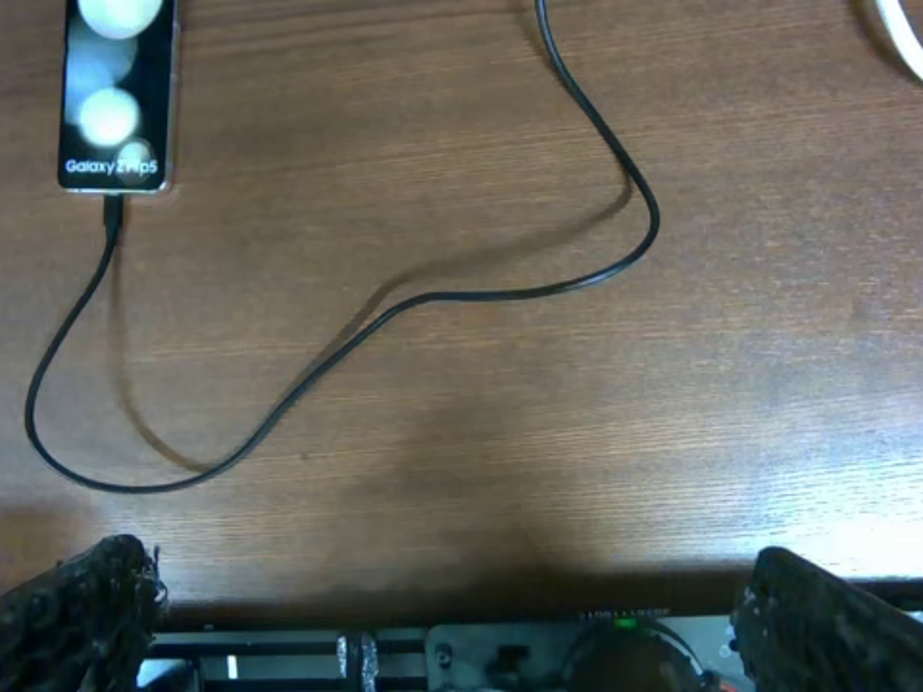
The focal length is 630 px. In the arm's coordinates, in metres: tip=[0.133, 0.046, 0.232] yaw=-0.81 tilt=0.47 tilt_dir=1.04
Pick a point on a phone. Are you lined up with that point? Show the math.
Phone: pixel (120, 77)
Where the gripper would land: (518, 418)
Gap right in the image ≈ -0.233 m
Gap up in the image ≈ 0.196 m
Image right, in the arm's axes = (cos(yaw), sin(yaw)) = (cos(-0.81), sin(-0.81)) = (0.689, -0.724)
Image up, in the arm's axes = (-sin(yaw), cos(yaw)) = (0.724, 0.689)
Move = gap right × image right + gap up × image up = -0.233 × (0.689, -0.724) + 0.196 × (0.724, 0.689) = (-0.019, 0.304) m
Goal = tip + move = (0.133, 0.046) + (-0.019, 0.304) = (0.114, 0.350) m
Distance to move = √((-0.019)² + 0.304²) = 0.305 m
Lined up (within 0.02 m)? 0.305 ≥ 0.02, so no
